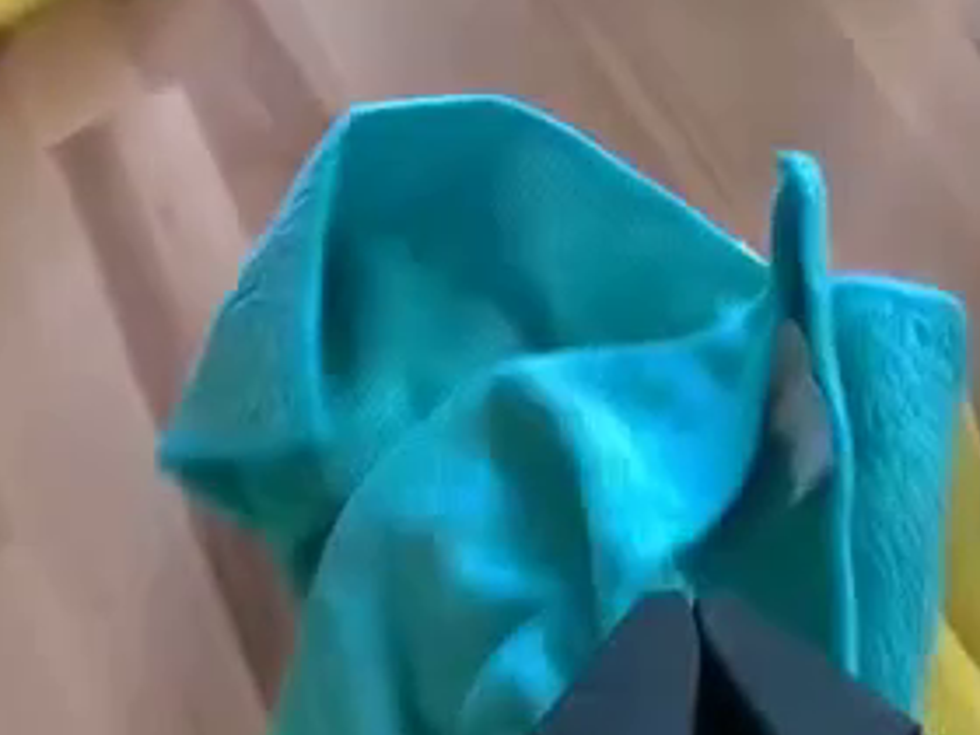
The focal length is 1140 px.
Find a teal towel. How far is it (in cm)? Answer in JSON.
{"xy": [540, 411], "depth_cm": 23.7}
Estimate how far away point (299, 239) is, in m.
0.249
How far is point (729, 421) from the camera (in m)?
0.246
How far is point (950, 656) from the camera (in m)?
0.238
